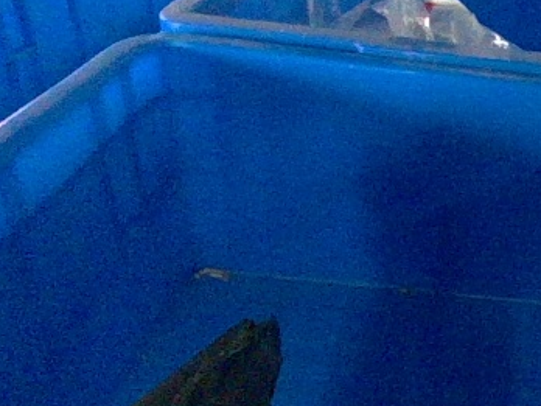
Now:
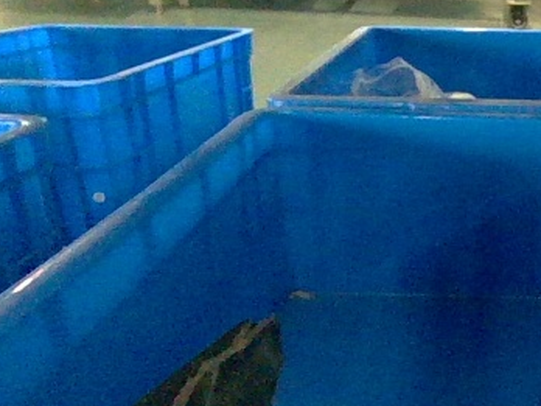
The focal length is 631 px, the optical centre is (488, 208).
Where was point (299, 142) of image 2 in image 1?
[202, 86]
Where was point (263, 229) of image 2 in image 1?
[148, 206]
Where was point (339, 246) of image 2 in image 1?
[261, 220]
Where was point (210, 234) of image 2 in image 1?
[35, 248]
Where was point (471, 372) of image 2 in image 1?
out of view
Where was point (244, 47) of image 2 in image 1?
out of view
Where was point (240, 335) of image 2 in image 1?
on the gripper
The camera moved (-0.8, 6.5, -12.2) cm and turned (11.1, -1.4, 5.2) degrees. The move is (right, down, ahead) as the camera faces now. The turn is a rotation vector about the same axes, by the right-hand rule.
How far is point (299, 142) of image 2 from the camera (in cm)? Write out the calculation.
Same point in image 1: (202, 86)
Lens distortion: small
Corrected for the turn = (202, 86) rotated by (-11.1, 1.4, -5.2) degrees = (220, 235)
Parallax in y = 235 − 142 = 93 px
Pixels from centre = 235 − 208 = 27 px
Depth = (focal length × move down − pixels from centre × move ahead) ÷ parallax = (631 × 6.5 − 27 × (-12.2)) ÷ 93 = (4101.5 − (-329.4)) ÷ 93 = 4430.9 ÷ 93 = 47.6 cm
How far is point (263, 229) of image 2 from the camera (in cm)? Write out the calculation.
Same point in image 1: (148, 206)
Lens distortion: small
Corrected for the turn = (148, 206) rotated by (-11.1, 1.4, -5.2) degrees = (167, 360)
Parallax in y = 360 − 229 = 131 px
Pixels from centre = 360 − 208 = 152 px
Depth = (focal length × move down − pixels from centre × move ahead) ÷ parallax = (631 × 6.5 − 152 × (-12.2)) ÷ 131 = (4101.5 − (-1854.4)) ÷ 131 = 5955.9 ÷ 131 = 45.5 cm
